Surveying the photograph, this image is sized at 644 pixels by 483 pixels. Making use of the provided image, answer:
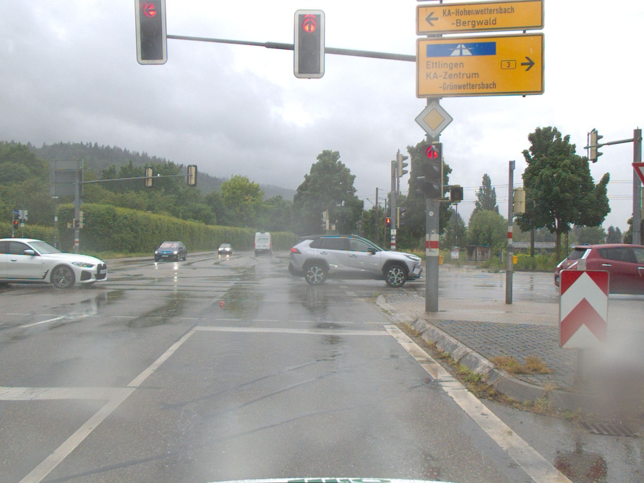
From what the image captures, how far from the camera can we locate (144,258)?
56.3m

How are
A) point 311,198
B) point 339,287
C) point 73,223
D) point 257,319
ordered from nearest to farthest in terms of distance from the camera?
point 257,319
point 339,287
point 73,223
point 311,198

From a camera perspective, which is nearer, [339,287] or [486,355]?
[486,355]

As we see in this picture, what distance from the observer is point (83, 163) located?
44.0m

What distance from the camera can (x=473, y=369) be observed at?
7.65m

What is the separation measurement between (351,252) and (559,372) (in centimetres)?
1516

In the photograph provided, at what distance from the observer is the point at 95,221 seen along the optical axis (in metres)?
54.0

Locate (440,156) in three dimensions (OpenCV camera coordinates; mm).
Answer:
(9339, -6404, 51702)

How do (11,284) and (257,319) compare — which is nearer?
(257,319)

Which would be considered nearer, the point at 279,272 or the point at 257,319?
the point at 257,319

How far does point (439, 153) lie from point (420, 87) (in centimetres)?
3871

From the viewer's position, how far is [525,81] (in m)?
13.5

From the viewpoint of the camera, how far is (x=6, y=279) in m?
19.3

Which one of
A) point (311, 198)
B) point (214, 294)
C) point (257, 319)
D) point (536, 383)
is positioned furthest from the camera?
point (311, 198)

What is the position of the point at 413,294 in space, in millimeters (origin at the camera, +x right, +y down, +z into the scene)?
(2416, 1322, 17272)

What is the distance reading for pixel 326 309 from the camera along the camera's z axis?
2194 cm

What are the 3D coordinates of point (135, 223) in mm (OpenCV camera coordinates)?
(-17060, -1612, 59155)

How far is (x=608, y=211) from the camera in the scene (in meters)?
45.3

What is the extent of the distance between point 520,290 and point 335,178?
52.3 m

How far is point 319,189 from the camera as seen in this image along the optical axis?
195 feet

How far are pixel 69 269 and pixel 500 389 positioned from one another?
15805 millimetres

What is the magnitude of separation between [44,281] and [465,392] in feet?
52.1

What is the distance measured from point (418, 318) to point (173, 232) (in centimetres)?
6604
